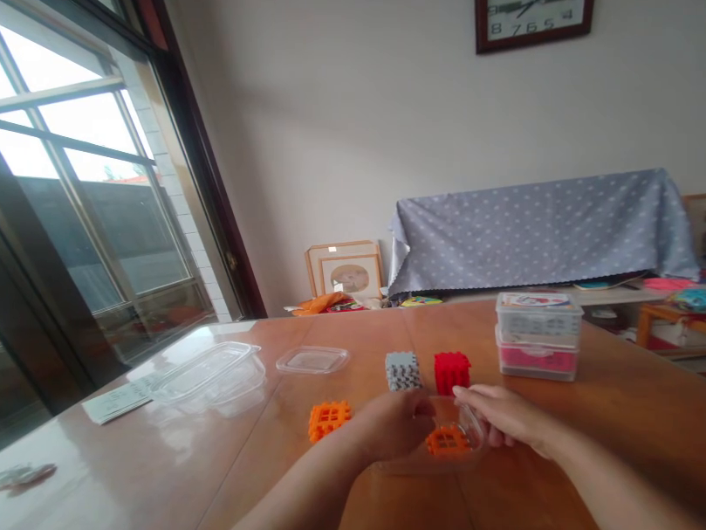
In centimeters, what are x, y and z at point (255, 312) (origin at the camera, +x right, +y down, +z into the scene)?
(-63.7, 41.4, 180.5)

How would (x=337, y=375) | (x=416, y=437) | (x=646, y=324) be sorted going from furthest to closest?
(x=646, y=324) > (x=337, y=375) > (x=416, y=437)

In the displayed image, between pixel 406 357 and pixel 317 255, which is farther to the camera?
pixel 317 255

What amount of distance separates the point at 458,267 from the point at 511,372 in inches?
43.61

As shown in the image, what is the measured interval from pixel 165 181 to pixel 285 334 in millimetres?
1493

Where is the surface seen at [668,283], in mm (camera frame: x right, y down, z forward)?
(1658, 136, 1436)

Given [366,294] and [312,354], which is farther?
[366,294]

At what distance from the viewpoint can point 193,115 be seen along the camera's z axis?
145.7 centimetres

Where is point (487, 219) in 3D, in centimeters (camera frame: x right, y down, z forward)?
(70.8, -31.6, 146.9)

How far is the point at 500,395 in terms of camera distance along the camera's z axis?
0.350 meters

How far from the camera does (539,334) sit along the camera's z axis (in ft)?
1.504

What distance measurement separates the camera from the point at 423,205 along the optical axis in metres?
1.456

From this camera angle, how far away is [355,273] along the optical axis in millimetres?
1834

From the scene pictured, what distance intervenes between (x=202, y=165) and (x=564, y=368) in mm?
1791

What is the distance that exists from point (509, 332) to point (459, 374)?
13.3 cm

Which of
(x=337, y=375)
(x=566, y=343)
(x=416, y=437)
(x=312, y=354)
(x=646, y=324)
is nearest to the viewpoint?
(x=416, y=437)

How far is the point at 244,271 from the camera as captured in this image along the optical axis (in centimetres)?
172.0

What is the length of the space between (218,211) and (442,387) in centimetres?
159.2

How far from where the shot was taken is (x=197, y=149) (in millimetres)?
1472

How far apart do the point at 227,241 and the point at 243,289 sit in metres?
0.397

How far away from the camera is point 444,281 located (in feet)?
5.161

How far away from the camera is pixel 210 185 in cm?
154.5
